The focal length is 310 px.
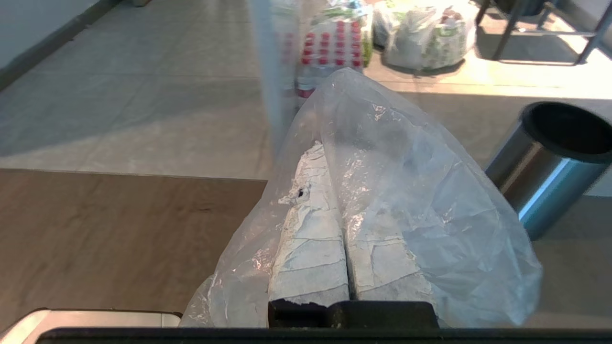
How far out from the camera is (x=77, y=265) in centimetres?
80.9

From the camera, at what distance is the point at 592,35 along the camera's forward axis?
139.8 cm

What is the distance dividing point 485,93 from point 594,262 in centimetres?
77.3

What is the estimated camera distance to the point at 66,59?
5.037ft

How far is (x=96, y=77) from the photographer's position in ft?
4.670

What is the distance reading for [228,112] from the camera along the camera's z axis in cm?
123.7

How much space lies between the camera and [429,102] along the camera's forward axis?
4.179ft

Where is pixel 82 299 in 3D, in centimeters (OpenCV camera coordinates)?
(-54.6, 30.6, 75.2)

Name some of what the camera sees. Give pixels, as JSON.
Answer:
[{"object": "trash bag", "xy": [420, 200]}]

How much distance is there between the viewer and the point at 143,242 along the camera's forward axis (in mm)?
850

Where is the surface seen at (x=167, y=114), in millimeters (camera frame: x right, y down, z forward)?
(-554, -238, 1230)

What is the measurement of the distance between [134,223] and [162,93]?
668 millimetres

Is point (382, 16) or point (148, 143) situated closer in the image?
point (148, 143)

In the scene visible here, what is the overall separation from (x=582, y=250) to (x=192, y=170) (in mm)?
1164

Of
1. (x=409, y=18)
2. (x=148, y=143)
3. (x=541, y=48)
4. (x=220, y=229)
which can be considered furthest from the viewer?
(x=541, y=48)

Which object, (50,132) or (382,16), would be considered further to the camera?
(382,16)

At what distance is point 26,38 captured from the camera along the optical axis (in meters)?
1.462

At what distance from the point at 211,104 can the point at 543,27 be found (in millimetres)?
1916
